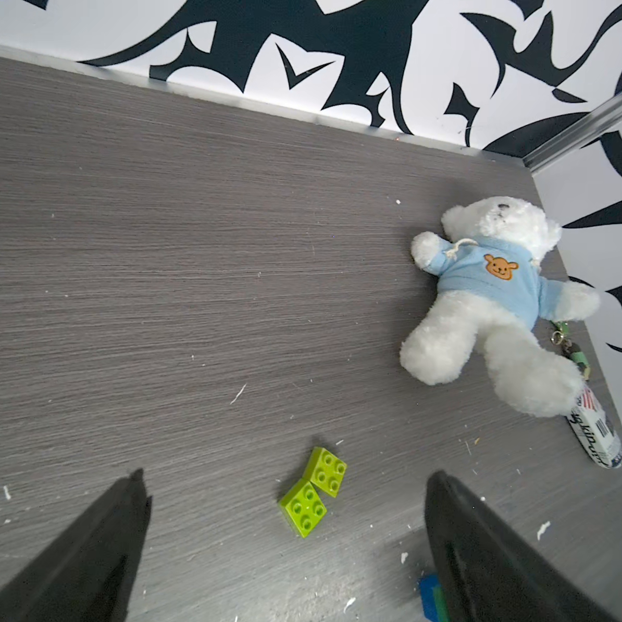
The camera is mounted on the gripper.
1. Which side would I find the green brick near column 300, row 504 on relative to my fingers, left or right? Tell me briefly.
right
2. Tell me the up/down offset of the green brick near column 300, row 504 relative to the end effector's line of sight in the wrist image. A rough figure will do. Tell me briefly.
The green brick near column 300, row 504 is 21cm down.
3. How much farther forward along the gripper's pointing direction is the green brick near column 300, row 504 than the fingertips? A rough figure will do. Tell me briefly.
It's 14cm.
